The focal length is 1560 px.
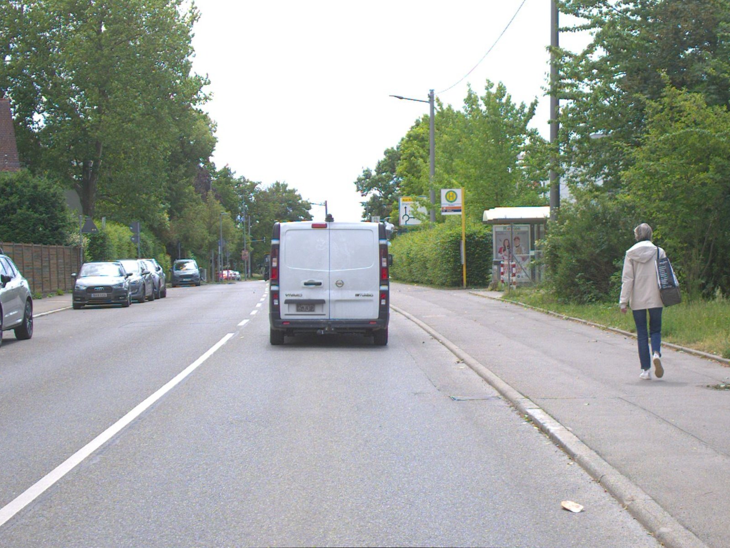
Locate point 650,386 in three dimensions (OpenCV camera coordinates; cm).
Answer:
(303, 119, 1662)

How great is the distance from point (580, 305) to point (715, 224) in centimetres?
374

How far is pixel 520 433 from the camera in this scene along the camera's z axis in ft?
42.7

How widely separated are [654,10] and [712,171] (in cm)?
933

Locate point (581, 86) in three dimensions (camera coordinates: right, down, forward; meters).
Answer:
(4.97, -4.25, 35.83)

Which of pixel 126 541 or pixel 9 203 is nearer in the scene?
pixel 126 541

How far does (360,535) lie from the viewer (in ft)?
27.7

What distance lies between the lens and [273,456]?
450 inches

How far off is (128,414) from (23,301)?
13942 millimetres

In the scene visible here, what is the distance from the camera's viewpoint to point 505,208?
6016cm

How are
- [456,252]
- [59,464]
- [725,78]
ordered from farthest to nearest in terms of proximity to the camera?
[456,252]
[725,78]
[59,464]

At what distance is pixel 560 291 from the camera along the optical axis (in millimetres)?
39499

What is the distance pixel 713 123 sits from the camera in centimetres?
2836

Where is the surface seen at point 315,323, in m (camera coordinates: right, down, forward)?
(-0.73, 0.73, 23.07)

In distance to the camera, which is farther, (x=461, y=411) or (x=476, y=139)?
(x=476, y=139)

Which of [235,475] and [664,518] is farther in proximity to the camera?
[235,475]

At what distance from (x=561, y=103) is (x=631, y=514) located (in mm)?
30020

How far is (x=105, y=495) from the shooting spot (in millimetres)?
9602

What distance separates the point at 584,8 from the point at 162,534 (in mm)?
34337

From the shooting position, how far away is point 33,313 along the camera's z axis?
28517mm

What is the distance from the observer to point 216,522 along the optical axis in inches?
342

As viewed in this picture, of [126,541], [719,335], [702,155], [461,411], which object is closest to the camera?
[126,541]

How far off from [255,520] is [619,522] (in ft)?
6.77
